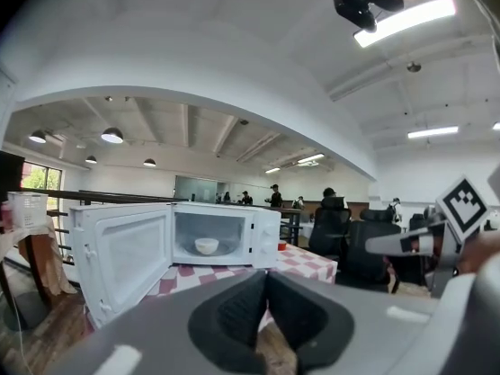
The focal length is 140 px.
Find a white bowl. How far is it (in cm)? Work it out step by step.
Pixel: (207, 245)
Edges: (195, 246), (218, 246)
Size in the image = 218 - 195 = 23 px
Real size ≈ 9.3 cm
Depth = focal length × real size / size in the image = 140 × 9.3 / 23 = 56.6 cm
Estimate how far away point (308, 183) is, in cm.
590.3
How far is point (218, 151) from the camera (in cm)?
576.7
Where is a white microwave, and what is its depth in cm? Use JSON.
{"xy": [265, 232], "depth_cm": 54.3}
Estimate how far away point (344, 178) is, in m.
4.824
